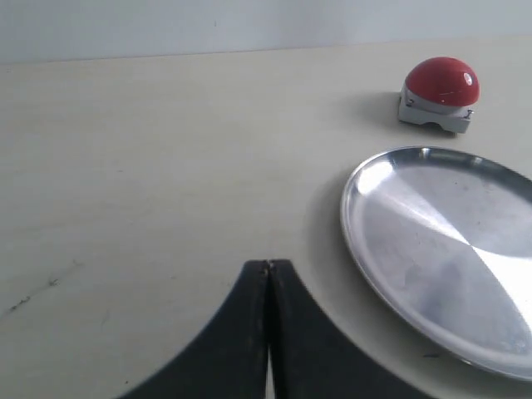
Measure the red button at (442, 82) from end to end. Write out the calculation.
Physical span: about 8.7 cm
Edges: (433, 123), (448, 57)
Apparent span = sqrt((448 - 433)^2 + (123 - 57)^2) = 68 px
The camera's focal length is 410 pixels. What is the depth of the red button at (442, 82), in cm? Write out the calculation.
Distance = focal length * physical span / apparent span = 410 * 8.7 / 68 = 52.5 cm
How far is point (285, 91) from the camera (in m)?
0.560
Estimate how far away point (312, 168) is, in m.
0.450
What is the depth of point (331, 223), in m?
0.395
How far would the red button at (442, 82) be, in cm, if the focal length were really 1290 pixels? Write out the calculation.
Distance = focal length * physical span / apparent span = 1290 * 8.7 / 68 = 165.0 cm
